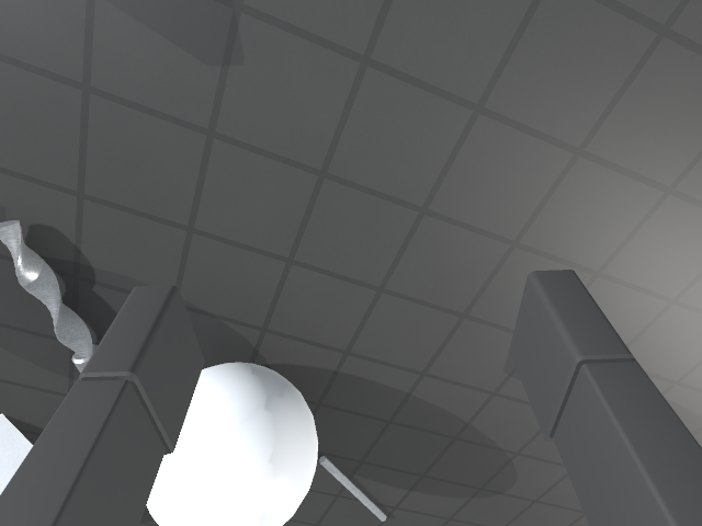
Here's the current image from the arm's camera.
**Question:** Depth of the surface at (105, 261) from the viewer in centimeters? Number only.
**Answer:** 16.2

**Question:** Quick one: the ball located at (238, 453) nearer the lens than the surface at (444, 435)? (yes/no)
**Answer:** Yes

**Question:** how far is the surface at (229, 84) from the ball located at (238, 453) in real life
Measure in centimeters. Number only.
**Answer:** 11.4

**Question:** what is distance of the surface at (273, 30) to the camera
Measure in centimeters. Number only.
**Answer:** 12.0

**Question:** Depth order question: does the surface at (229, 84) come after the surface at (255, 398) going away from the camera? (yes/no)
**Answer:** No

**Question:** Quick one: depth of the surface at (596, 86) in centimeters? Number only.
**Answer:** 12.8

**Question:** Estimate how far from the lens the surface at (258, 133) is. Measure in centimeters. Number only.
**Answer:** 13.6

